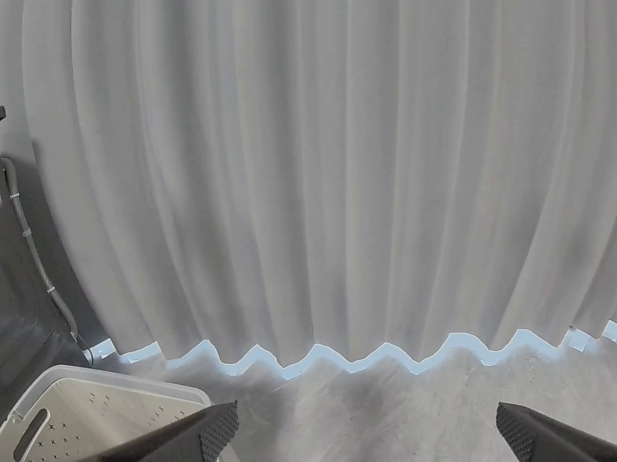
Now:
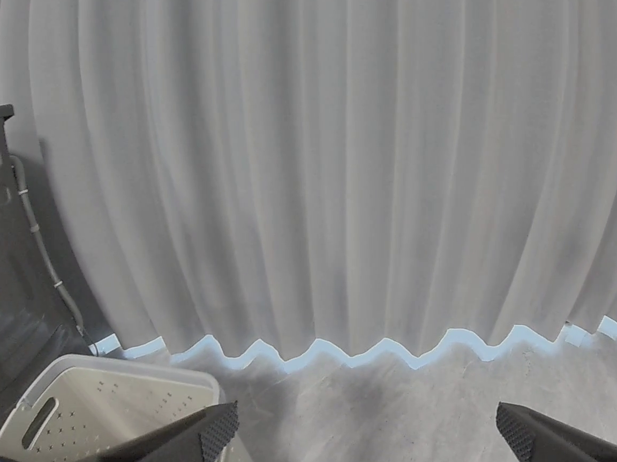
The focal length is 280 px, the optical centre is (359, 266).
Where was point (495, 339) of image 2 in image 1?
[497, 343]
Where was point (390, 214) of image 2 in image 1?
[392, 217]
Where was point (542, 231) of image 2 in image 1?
[548, 235]
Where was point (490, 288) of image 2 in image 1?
[494, 293]
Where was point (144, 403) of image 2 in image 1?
[136, 415]
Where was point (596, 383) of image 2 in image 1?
[601, 389]
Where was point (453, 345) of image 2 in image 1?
[455, 350]
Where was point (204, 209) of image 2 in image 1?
[198, 212]
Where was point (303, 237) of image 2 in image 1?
[301, 241]
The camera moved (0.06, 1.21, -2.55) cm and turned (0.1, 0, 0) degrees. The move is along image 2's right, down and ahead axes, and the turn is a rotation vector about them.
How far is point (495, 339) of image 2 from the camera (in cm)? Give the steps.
Same point in image 1: (497, 343)
Lens distortion: too large to triangulate
Depth by eye ≈ 81.4 cm
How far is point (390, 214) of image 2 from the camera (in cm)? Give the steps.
Same point in image 1: (392, 217)
Lens distortion: small
Corrected for the turn = (392, 217) rotated by (-0.1, 0, 0) degrees = (392, 218)
Disparity in y = 218 − 214 = 4 px, too small to triangulate
Depth by eye ≈ 63.0 cm
